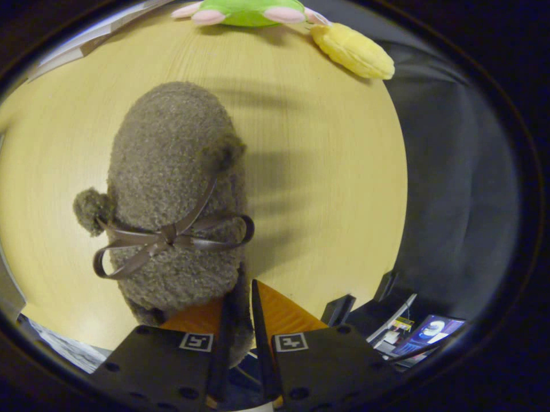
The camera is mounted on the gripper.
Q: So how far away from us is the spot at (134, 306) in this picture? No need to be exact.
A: 8 centimetres.
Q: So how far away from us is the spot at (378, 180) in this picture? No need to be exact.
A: 27 centimetres.
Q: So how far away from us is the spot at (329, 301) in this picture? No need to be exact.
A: 25 centimetres.
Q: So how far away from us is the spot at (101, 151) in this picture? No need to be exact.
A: 10 centimetres.
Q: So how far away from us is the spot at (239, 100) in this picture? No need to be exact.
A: 16 centimetres.
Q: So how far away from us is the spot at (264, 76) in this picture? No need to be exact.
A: 17 centimetres.
